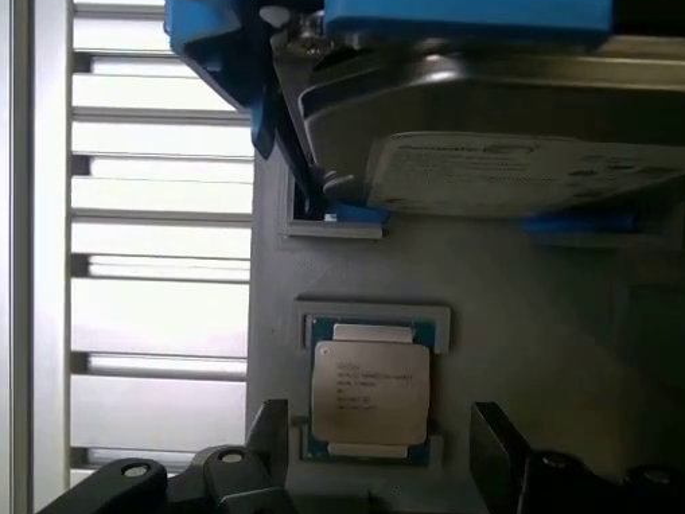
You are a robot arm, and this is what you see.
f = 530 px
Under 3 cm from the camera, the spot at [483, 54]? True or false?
False

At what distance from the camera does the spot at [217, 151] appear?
About 20.9 cm.

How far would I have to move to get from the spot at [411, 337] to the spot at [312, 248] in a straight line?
Around 5.0 cm, point to point.

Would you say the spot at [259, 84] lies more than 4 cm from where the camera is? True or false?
True

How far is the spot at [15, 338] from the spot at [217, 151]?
About 11.2 cm apart.

